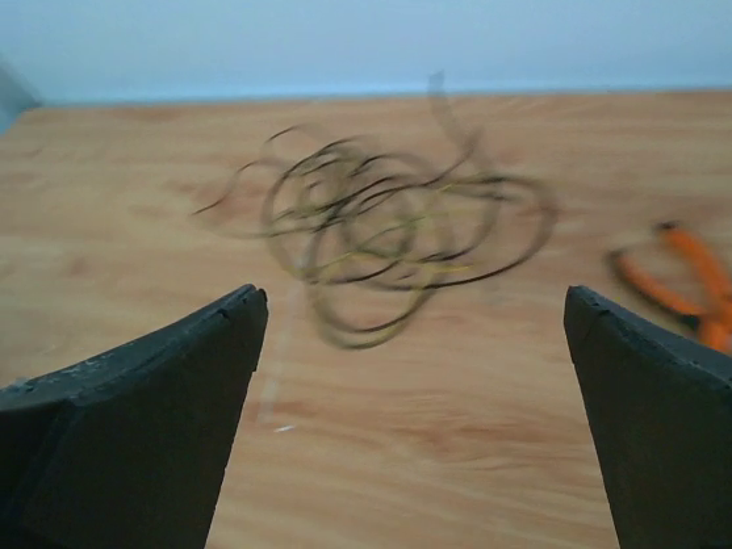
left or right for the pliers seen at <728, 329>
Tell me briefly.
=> Confirmed: right.
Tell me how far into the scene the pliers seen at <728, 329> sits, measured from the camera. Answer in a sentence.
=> The camera is 0.317 metres from the pliers seen at <728, 329>.
